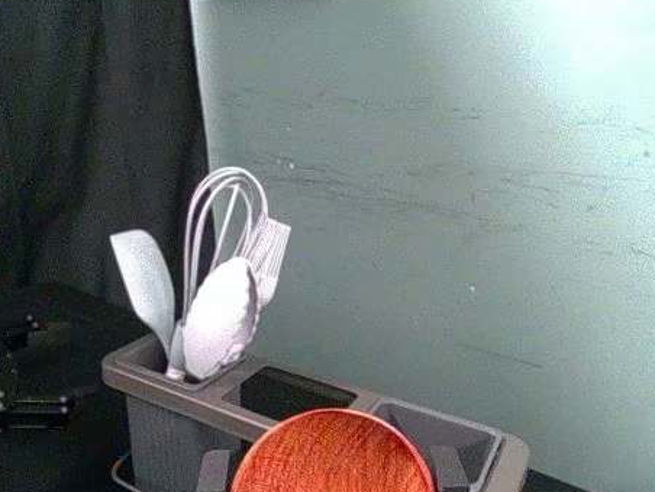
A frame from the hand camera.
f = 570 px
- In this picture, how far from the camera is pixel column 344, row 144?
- approx. 86.8 cm
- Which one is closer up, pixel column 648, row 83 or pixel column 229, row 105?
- pixel column 648, row 83
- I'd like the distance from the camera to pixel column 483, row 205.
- approx. 77.5 cm
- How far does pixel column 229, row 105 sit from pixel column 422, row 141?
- approx. 35.6 cm
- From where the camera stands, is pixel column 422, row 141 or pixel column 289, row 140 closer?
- pixel column 422, row 141
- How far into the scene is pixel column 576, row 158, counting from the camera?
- approx. 70.1 cm
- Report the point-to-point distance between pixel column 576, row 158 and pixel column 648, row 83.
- approx. 10.6 cm
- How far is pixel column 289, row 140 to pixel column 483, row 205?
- approx. 32.7 cm
